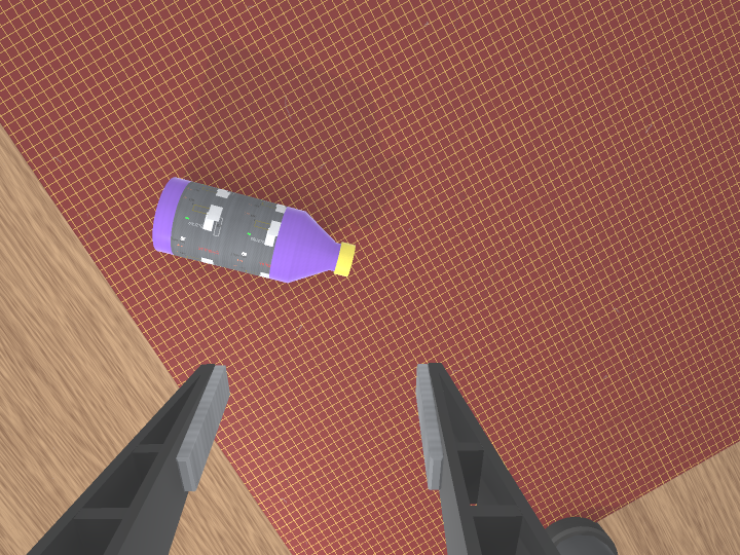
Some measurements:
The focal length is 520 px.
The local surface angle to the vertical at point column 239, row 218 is 63 degrees.
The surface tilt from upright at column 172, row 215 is 84 degrees.
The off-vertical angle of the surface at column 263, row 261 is 61 degrees.
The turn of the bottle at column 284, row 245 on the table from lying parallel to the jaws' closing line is 15 degrees.
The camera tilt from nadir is 10 degrees.
